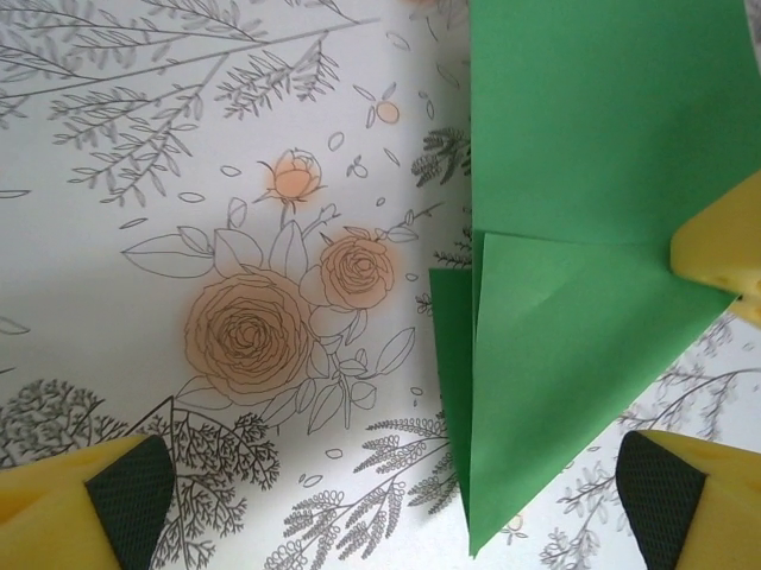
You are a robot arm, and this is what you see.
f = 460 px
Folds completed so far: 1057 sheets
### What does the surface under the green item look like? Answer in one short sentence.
It is a white surface printed with orange flowers and dark outlines of leaves and branches.

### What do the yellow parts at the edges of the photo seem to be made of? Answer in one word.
Plastic

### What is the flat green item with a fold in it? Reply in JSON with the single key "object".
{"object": "folded sheet of paper"}

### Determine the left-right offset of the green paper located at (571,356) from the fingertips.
5.6 centimeters right

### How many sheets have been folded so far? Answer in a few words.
1057 sheets

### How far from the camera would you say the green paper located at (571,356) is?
14.4 centimeters

